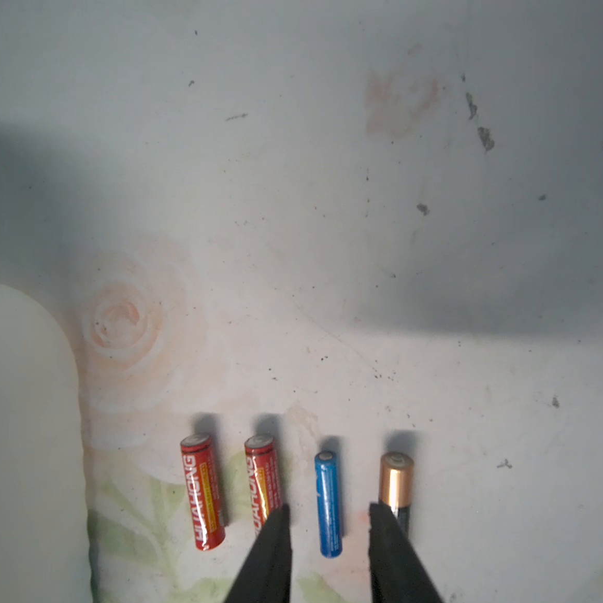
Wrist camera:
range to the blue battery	6 inches
